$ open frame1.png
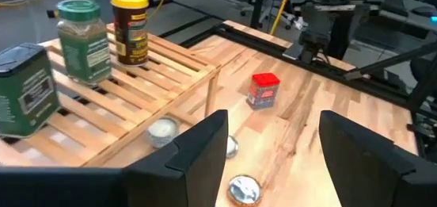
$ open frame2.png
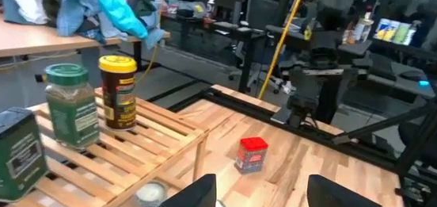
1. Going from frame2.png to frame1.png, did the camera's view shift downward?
yes
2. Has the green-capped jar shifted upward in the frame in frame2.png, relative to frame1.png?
no
